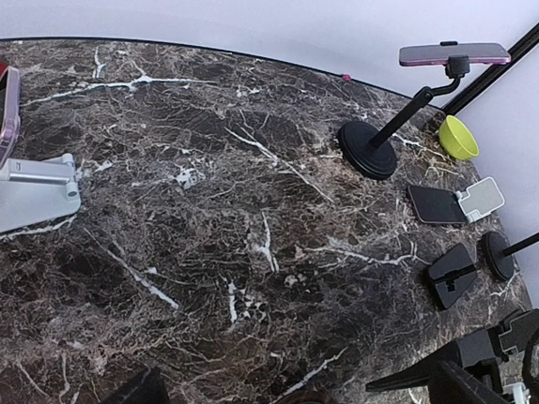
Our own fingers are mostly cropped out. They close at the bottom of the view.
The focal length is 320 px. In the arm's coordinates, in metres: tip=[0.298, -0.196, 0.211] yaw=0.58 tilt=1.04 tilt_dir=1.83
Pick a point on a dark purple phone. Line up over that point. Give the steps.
Dark purple phone: pixel (481, 52)
Where the gripper would land: (188, 385)
Gap right in the picture ≈ 0.242 m
Gap up in the picture ≈ 0.347 m
Picture right, in the arm's axes = (cos(yaw), sin(yaw)) = (cos(0.58), sin(0.58)) = (0.836, 0.548)
Picture up, in the arm's axes = (-sin(yaw), cos(yaw)) = (-0.548, 0.836)
Move = gap right × picture right + gap up × picture up = 0.242 × (0.836, 0.548) + 0.347 × (-0.548, 0.836) = (0.012, 0.423) m
Target = tip + move = (0.298, -0.196) + (0.012, 0.423) = (0.310, 0.227) m
Distance to move = √(0.012² + 0.423²) = 0.423 m
Lined up before the move (within 0.02 m)? 0.423 ≥ 0.02, so no
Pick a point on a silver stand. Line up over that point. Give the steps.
Silver stand: pixel (38, 189)
Where the gripper would land: (188, 385)
Gap right in the picture ≈ -0.174 m
Gap up in the picture ≈ 0.144 m
Picture right, in the arm's axes = (cos(yaw), sin(yaw)) = (cos(0.58), sin(0.58)) = (0.836, 0.548)
Picture up, in the arm's axes = (-sin(yaw), cos(yaw)) = (-0.548, 0.836)
Move = gap right × picture right + gap up × picture up = -0.174 × (0.836, 0.548) + 0.144 × (-0.548, 0.836) = (-0.224, 0.025) m
Target = tip + move = (0.298, -0.196) + (-0.224, 0.025) = (0.074, -0.171) m
Distance to move = √((-0.224)² + 0.025²) = 0.225 m
Lined up before the move (within 0.02 m)? 0.225 ≥ 0.02, so no
